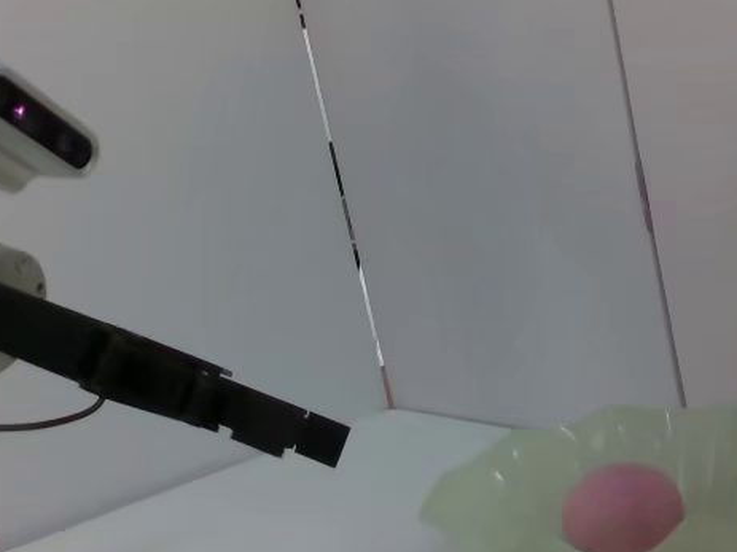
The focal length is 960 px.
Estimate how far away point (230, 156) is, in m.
0.916
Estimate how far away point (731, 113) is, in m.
0.570
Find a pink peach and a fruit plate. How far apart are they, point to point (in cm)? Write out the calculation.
Pink peach: at (624, 509), depth ≈ 52.0 cm
Fruit plate: at (514, 517), depth ≈ 57.2 cm
Difference in the image plane ≈ 5.4 cm
Depth difference = 57.2 − 52.0 = 5.2 cm
Distance = √(difference in the image plane² + depth difference²) = √(5.4² + 5.2²) = 7.5 cm
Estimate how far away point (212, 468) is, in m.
0.927
